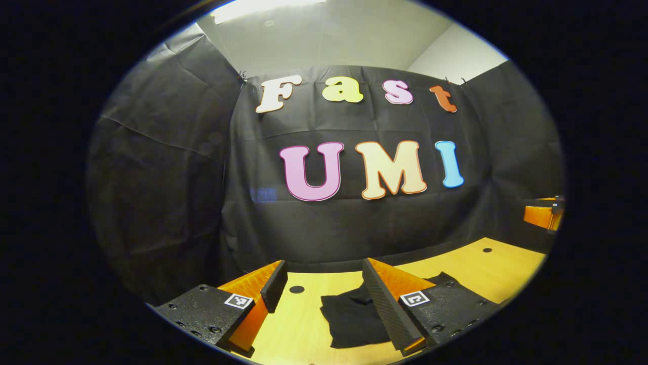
Query: Identify whichever of the spot at (239, 90) and the spot at (227, 250) lies farther from the camera.
a. the spot at (239, 90)
b. the spot at (227, 250)
Result: a
Query: How far from the spot at (368, 201) is the spot at (227, 250)?
a. 25.7 cm
b. 124.4 cm
c. 43.4 cm
d. 73.5 cm
Result: d
Query: How far does the camera sit from the spot at (410, 134)?
a. 72.0 cm
b. 47.7 cm
Result: a
Query: I want to know how far the spot at (368, 201) is from the camera.
a. 129.9 cm
b. 241.1 cm
c. 70.0 cm
Result: c
